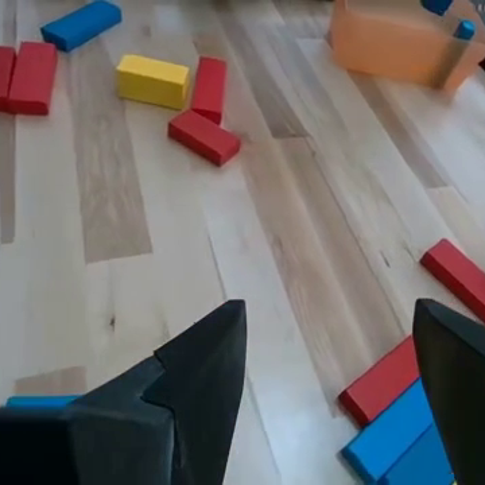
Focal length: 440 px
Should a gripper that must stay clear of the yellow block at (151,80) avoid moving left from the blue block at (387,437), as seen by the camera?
Yes
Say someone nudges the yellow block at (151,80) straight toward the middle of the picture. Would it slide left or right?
Right
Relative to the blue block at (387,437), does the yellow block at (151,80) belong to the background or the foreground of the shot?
The background
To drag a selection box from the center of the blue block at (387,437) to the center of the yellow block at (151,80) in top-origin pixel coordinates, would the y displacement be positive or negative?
Negative
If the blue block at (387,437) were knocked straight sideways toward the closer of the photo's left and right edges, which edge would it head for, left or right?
Right
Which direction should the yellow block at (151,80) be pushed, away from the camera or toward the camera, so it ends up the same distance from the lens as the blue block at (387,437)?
Toward the camera
